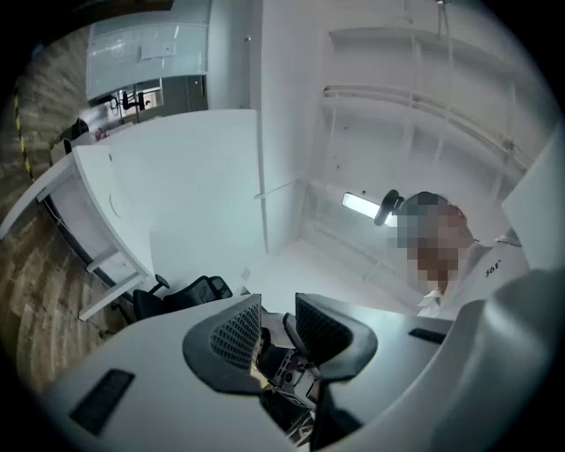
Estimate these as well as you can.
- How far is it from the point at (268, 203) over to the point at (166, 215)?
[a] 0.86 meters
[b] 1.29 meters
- [b]
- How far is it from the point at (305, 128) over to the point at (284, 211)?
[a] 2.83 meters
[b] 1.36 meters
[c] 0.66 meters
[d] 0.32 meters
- [b]
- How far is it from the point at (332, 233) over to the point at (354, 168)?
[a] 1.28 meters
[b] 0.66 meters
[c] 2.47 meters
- [a]
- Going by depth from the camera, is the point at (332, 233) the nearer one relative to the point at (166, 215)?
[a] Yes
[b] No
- [b]
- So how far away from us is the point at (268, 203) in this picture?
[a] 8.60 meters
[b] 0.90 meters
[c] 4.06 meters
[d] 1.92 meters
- [d]
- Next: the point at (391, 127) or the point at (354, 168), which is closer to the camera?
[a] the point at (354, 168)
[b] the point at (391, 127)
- [b]
